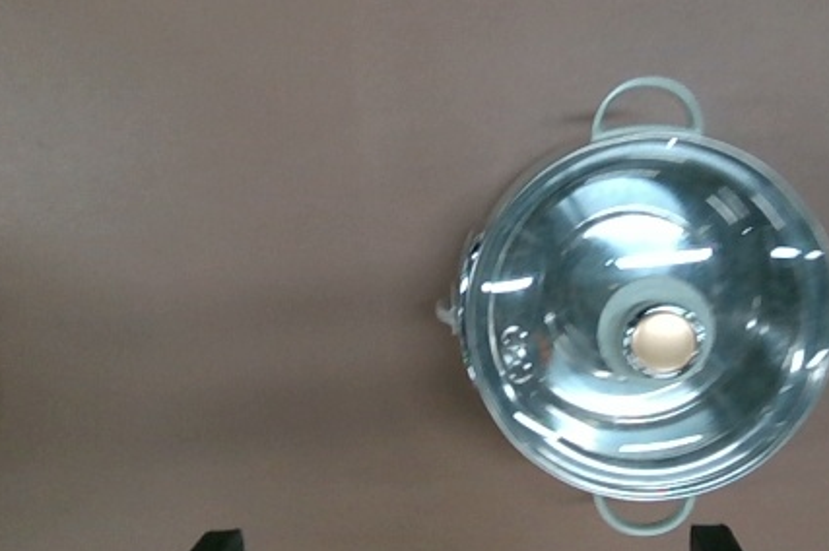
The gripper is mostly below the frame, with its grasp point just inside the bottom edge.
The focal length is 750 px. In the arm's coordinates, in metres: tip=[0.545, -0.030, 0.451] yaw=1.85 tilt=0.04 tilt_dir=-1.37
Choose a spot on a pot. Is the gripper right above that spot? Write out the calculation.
Pot: at (641, 311)
Where the gripper would land: (523, 288)
Error right in the picture ≈ 0.073 m
Error up in the picture ≈ 0.001 m
Picture right, in the arm's axes = (cos(yaw), sin(yaw)) = (cos(1.85), sin(1.85)) = (-0.276, 0.961)
Picture up, in the arm's axes = (-sin(yaw), cos(yaw)) = (-0.961, -0.276)
Move = error right × picture right + error up × picture up = 0.073 × (-0.276, 0.961) + 0.001 × (-0.961, -0.276) = (-0.021, 0.070) m
Goal = tip + move = (0.545, -0.030) + (-0.021, 0.070) = (0.524, 0.040) m
Distance to move = √((-0.021)² + 0.070²) = 0.073 m
Lined up (within 0.02 m)? 0.073 ≥ 0.02, so no
